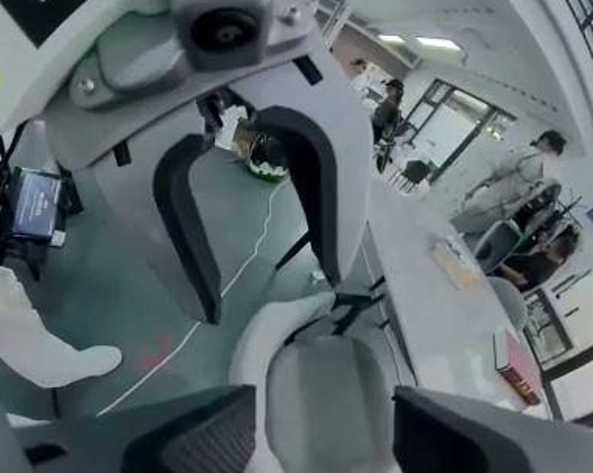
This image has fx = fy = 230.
Any seat in view? Answer yes or no. Yes
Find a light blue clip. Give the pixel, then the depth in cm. I can't see the light blue clip here.
